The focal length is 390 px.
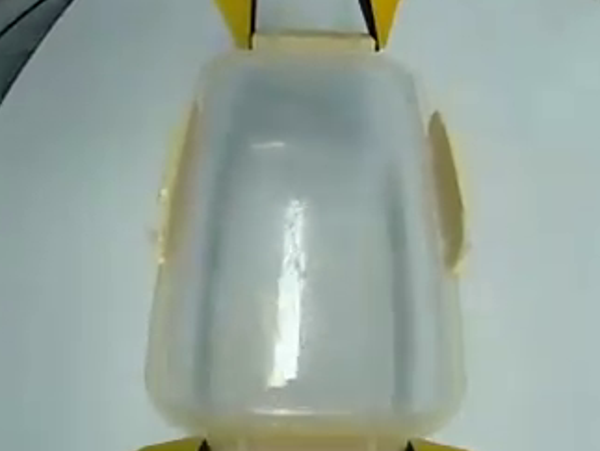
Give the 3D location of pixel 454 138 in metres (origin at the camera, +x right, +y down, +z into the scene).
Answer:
(0.109, -0.063, 0.258)

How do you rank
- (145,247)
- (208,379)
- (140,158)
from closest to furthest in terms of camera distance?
(208,379) < (145,247) < (140,158)

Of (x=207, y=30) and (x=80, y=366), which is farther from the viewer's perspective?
(x=207, y=30)

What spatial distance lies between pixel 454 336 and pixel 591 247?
0.139m

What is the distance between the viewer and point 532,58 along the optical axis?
0.323 meters

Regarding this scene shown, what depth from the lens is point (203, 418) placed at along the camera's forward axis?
14.8 centimetres

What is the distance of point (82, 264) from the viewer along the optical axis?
0.202 metres

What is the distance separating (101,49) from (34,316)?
0.237 metres

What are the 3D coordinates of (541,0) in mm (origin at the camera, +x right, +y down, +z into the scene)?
(333, -322, 403)

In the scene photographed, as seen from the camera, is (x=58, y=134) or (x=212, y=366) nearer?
(x=212, y=366)

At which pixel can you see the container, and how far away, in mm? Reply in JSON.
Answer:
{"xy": [303, 251], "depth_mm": 186}

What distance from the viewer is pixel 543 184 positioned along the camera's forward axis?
0.247 metres

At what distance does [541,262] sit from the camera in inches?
8.57

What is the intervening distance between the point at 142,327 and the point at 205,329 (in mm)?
47

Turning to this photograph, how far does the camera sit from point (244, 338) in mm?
164

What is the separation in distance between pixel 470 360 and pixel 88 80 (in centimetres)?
34.0

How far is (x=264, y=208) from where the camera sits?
199mm

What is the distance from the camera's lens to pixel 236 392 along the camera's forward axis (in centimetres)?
15.2
